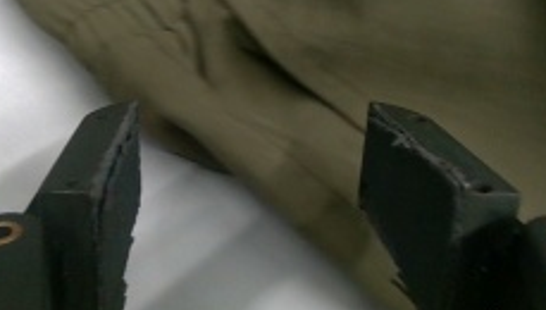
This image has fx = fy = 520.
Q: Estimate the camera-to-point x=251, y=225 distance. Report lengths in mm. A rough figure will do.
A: 130 mm
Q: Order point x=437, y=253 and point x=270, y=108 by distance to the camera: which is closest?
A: point x=437, y=253
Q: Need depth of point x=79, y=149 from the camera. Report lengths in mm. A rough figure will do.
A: 77 mm
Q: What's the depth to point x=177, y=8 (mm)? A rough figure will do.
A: 135 mm
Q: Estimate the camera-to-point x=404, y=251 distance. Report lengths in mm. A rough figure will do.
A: 88 mm
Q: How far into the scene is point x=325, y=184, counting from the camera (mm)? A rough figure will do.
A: 105 mm
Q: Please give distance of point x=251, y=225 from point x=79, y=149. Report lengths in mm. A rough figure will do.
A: 61 mm
